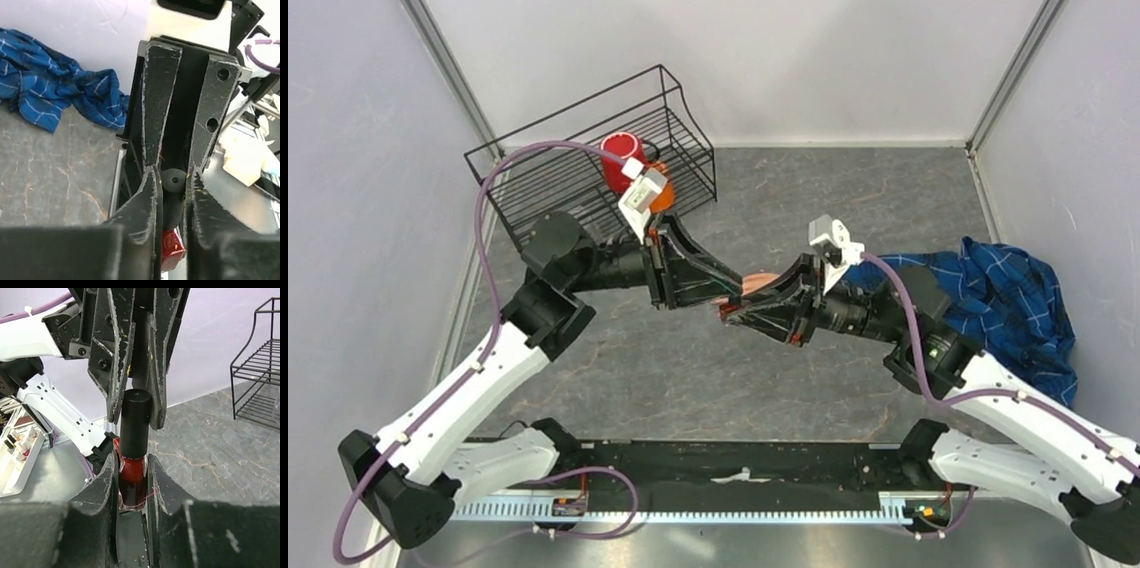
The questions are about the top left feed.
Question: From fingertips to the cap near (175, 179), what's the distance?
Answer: 0.009 m

